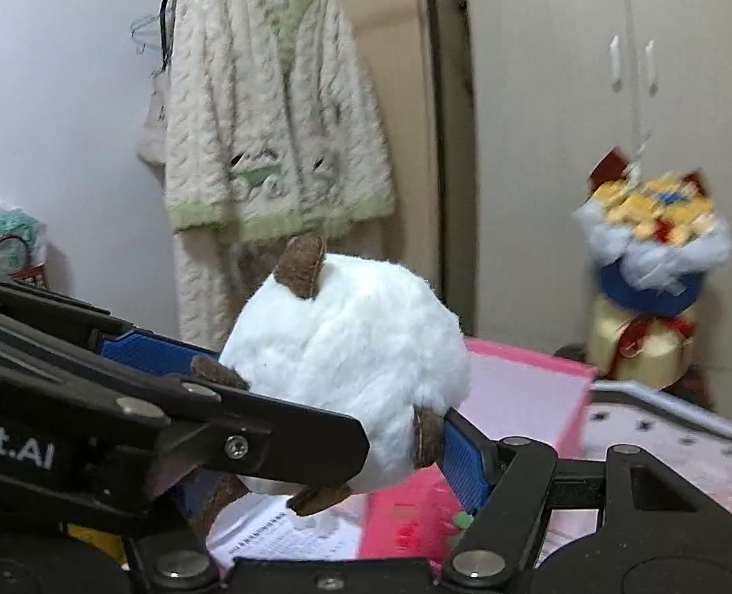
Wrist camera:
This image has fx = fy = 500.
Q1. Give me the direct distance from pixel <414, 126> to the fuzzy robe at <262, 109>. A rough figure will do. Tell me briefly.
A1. Close to 41 centimeters.

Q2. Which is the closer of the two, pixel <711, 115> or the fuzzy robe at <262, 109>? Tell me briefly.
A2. Pixel <711, 115> is closer.

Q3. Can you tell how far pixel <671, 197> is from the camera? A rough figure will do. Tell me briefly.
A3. Maybe 68 centimeters.

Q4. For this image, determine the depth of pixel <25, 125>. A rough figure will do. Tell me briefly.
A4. Around 115 centimeters.

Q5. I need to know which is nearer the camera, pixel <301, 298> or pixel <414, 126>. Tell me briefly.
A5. I'd say pixel <301, 298>.

